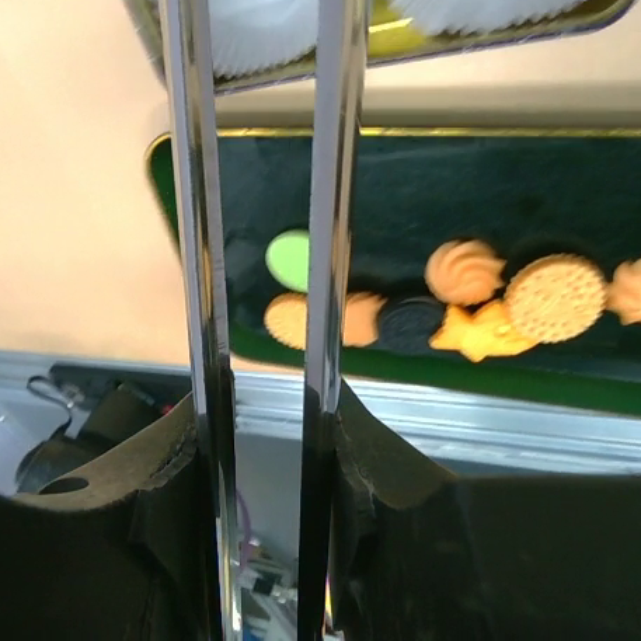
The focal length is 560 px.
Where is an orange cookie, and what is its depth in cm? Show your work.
Pixel: (554, 298)
Opposite edges: (511, 316), (603, 279)
Size in the image = sqrt((603 - 511)^2 + (316 - 279)^2) = 99 px
Physical size: about 4.7 cm
Depth = focal length * physical size / size in the image = 560 * 4.7 / 99 = 26.6 cm
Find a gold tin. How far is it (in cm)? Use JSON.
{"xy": [396, 41], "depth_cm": 20.3}
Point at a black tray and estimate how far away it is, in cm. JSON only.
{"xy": [620, 195], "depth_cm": 25.1}
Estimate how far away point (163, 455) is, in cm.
8.7
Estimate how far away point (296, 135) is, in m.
0.259
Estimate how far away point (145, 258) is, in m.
0.394
